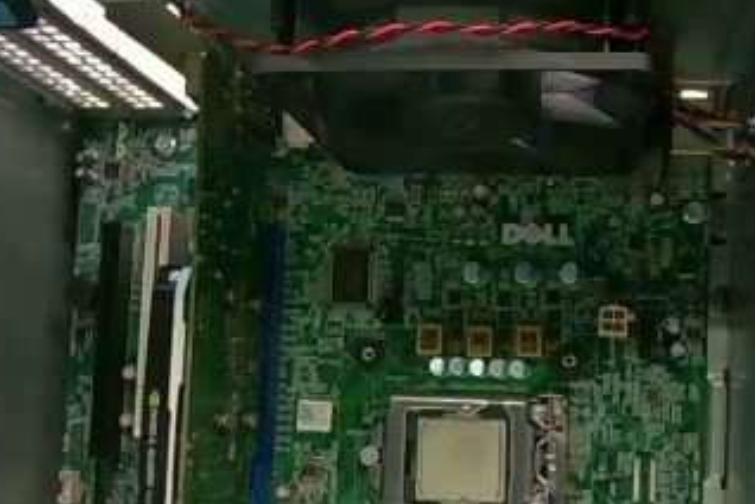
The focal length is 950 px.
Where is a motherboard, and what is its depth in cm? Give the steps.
Position in the image: (343, 379)
Edge pixels: (67, 407), (702, 444)
Size in the image = √((702 - 67)² + (444 - 407)²) = 636 px
Physical size ≈ 24.1 cm
Depth = focal length · physical size / size in the image = 950 · 24.1 / 636 = 36.0 cm
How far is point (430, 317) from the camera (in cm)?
35.1
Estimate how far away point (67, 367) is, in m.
0.364
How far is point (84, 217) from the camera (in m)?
0.365
